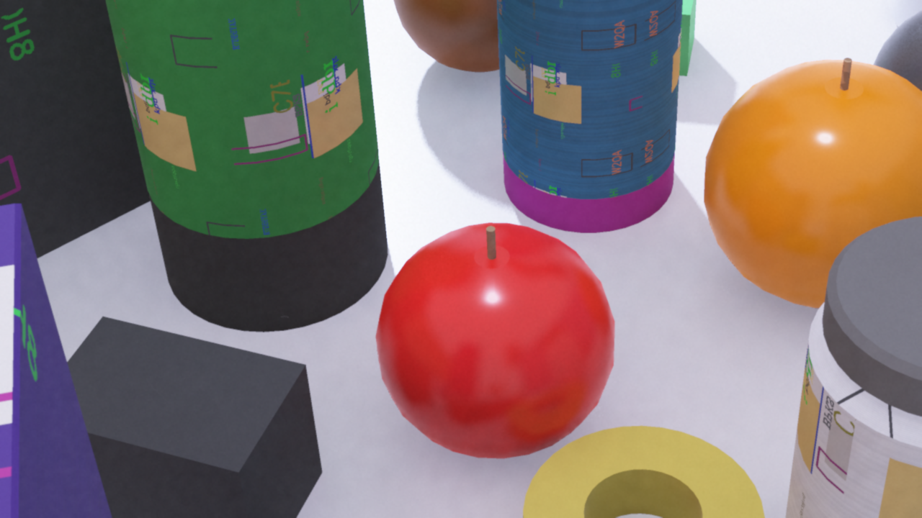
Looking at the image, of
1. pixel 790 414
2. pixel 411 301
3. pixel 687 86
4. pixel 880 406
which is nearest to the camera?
pixel 880 406

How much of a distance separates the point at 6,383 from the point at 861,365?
0.213m

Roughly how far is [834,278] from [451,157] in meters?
0.234

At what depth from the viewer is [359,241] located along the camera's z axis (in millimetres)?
524

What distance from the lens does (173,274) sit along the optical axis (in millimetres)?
534

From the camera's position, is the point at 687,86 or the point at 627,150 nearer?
the point at 627,150

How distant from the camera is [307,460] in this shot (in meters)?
0.468

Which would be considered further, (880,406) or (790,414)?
(790,414)

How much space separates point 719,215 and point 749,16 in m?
0.178

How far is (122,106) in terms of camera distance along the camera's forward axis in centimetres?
55.2

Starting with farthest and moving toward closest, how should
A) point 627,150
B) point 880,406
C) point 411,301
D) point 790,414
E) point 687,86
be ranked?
point 687,86
point 627,150
point 790,414
point 411,301
point 880,406

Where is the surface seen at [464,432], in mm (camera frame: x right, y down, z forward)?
(1, 48, 451)

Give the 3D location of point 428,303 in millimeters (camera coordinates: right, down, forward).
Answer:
(-9, 12, 448)

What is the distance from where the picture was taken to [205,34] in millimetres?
453

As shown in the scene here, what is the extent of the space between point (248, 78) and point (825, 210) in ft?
0.564

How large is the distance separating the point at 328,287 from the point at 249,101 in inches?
3.14

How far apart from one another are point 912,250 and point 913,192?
9.4 cm

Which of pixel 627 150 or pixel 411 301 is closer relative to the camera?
pixel 411 301

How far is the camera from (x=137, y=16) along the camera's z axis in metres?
0.458

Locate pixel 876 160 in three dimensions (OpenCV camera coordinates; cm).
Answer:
(12.1, -2.9, 47.4)

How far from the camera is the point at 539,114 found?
1.746ft

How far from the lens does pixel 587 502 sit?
446 mm

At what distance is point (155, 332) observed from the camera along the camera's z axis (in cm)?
46.4
